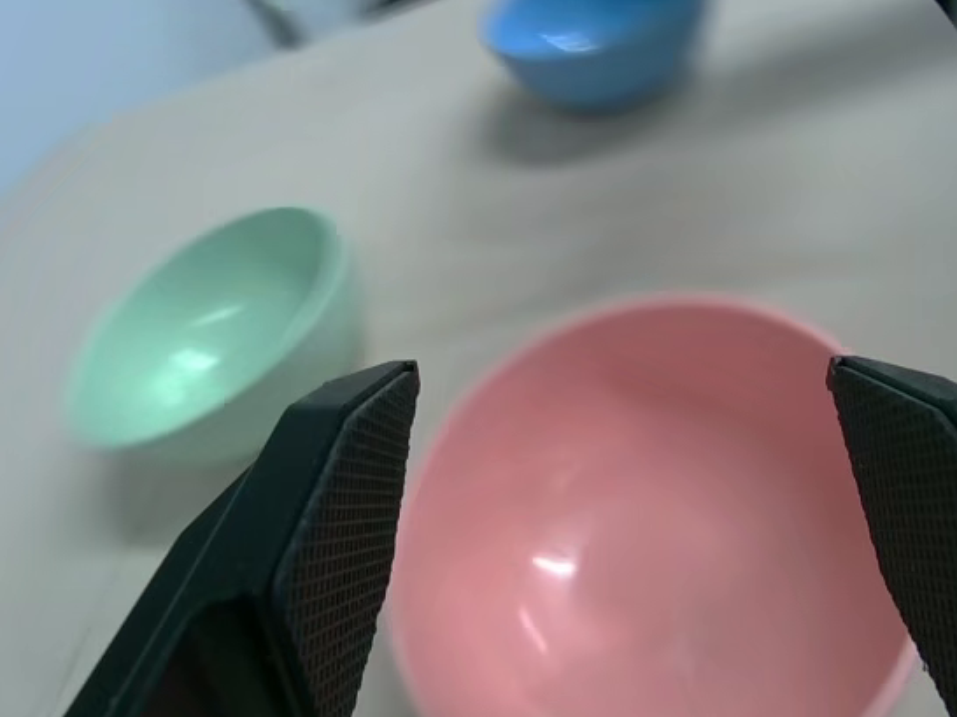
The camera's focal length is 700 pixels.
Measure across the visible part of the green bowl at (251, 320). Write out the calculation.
Actual size ≈ 12.7 cm
Opposite edges: (102, 450), (342, 241)
Size in pixels = √((342 - 102)² + (450 - 241)²) = 318 px
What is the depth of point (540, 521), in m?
0.227
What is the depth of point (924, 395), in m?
0.078
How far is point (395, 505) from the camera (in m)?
0.092
